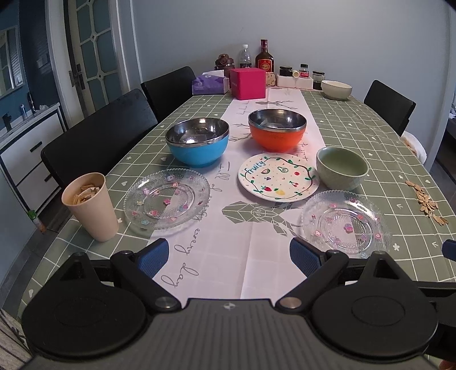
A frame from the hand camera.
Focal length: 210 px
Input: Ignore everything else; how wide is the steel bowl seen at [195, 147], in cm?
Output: 11.4cm
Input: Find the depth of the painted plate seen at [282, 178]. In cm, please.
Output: 37.8cm
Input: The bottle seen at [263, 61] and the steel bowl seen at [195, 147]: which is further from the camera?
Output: the bottle
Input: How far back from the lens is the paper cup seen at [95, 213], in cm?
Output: 25.0cm
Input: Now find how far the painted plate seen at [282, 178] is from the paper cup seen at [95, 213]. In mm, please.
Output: 312mm
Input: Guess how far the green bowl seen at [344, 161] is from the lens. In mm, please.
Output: 365mm
